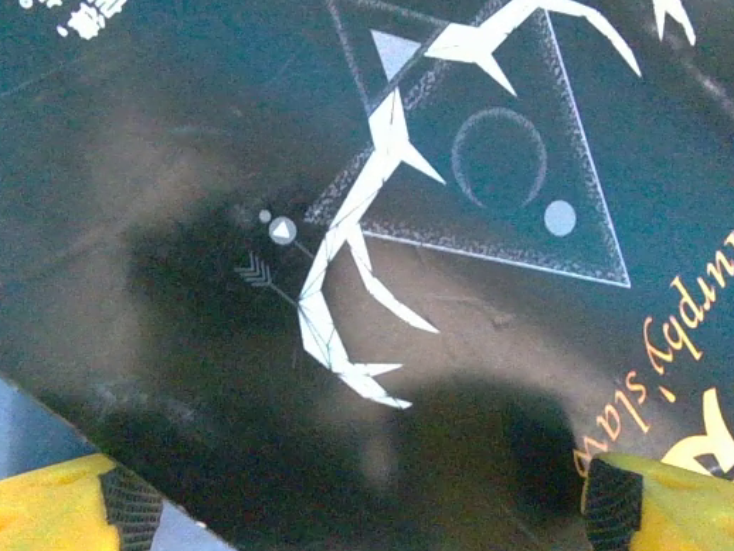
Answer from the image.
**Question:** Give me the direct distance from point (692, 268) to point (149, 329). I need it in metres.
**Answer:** Around 0.097 m.

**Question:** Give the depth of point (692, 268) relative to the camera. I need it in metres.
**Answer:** 0.104 m from the camera.

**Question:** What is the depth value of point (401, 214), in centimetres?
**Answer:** 9.8 cm from the camera.

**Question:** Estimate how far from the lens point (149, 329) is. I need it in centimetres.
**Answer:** Roughly 8.6 cm from the viewpoint.

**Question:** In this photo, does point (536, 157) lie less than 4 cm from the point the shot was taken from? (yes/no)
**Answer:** no

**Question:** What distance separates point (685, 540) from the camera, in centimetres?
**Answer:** Depth: 6.5 cm.

